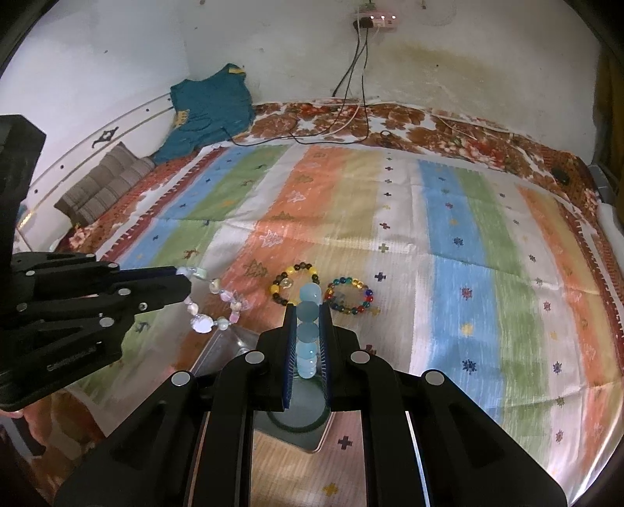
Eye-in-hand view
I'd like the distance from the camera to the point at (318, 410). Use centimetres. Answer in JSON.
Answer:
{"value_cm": 22.1}
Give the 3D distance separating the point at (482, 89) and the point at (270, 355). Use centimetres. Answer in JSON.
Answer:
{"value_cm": 111.3}
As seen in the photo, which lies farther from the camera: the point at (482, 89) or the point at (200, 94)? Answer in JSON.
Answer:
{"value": "point at (200, 94)"}
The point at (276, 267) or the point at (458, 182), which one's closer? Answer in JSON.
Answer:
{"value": "point at (276, 267)"}
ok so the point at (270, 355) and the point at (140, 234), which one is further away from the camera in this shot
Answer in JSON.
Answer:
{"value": "point at (140, 234)"}
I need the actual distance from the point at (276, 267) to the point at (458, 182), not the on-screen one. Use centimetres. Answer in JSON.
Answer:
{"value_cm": 50.4}
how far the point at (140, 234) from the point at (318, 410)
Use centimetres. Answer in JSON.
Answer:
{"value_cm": 52.2}
